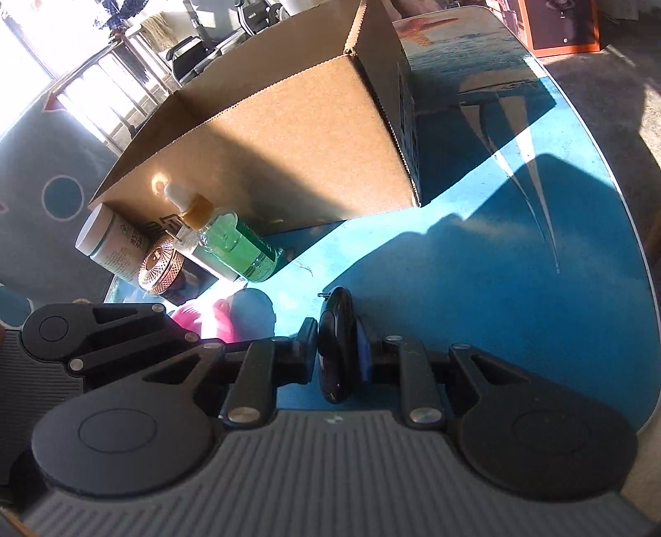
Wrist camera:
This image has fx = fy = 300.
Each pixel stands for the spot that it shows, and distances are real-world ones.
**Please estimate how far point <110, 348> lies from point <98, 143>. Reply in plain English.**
The estimated distance from point <98, 143> to point <110, 348> is 157.6cm.

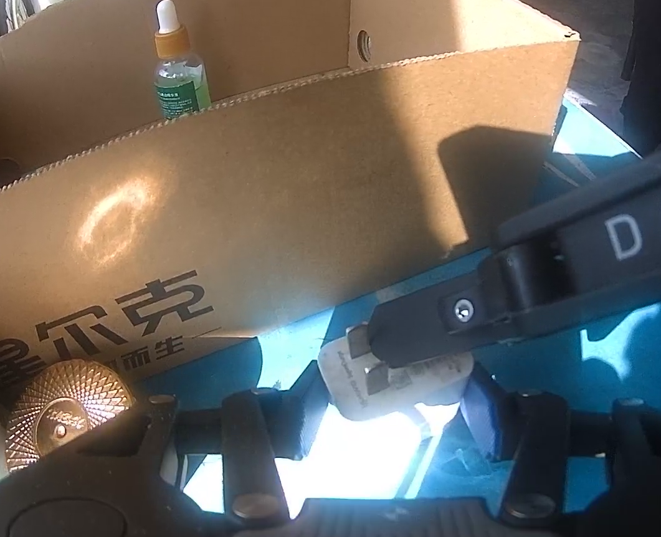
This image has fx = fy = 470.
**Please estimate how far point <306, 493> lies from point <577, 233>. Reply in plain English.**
The estimated distance from point <577, 233> to point <306, 493> is 13.7cm.

